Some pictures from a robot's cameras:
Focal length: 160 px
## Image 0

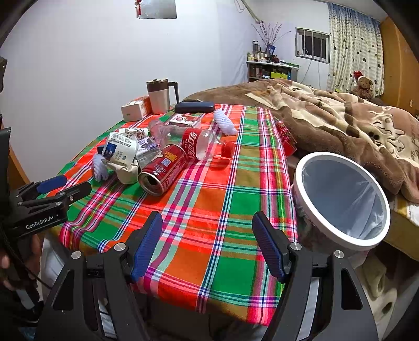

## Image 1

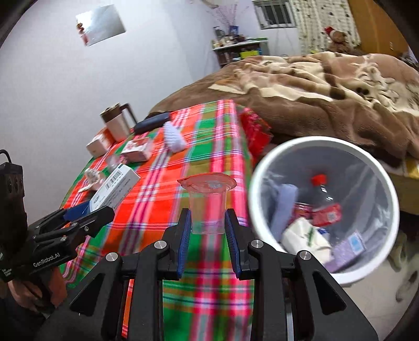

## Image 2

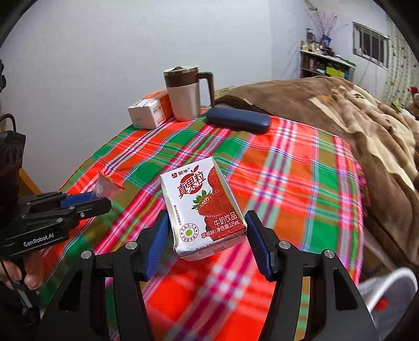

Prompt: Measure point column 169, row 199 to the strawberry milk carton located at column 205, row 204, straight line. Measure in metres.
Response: 0.028

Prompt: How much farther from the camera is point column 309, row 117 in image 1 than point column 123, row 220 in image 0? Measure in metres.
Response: 0.163

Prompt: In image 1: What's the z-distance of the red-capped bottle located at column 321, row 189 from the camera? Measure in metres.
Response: 0.243

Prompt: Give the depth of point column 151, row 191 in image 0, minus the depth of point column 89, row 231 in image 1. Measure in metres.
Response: 0.130

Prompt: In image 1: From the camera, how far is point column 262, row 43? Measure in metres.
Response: 1.545

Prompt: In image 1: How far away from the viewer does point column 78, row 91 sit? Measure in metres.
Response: 0.779

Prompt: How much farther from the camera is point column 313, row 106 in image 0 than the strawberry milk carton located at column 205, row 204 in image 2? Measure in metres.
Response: 0.558

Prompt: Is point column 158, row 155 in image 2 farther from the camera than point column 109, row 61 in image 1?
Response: No.

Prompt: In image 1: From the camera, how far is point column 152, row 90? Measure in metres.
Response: 1.301

